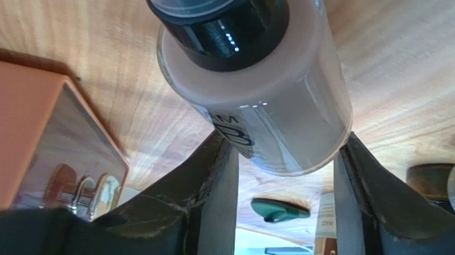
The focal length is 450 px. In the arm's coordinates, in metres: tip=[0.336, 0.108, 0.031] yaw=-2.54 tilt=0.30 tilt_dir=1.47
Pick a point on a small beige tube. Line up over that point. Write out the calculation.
Small beige tube: at (256, 73)
Where the gripper would land: (301, 86)
Offset right in the image ~ -0.003 m
Offset up in the image ~ 0.069 m
Image right, in the arm's axes = (cos(yaw), sin(yaw)) = (cos(-2.54), sin(-2.54)) = (-0.824, -0.566)
Image up, in the arm's axes = (-sin(yaw), cos(yaw)) = (0.566, -0.824)
Move = offset right * image right + offset up * image up = -0.003 * (-0.824, -0.566) + 0.069 * (0.566, -0.824) = (0.042, -0.055) m
Target = tip + move = (0.336, 0.108) + (0.042, -0.055) = (0.378, 0.053) m
Length of the move = sqrt(0.042**2 + (-0.055)**2) = 0.069 m
Already lined up (within 0.02 m)? 0.069 >= 0.02, so no
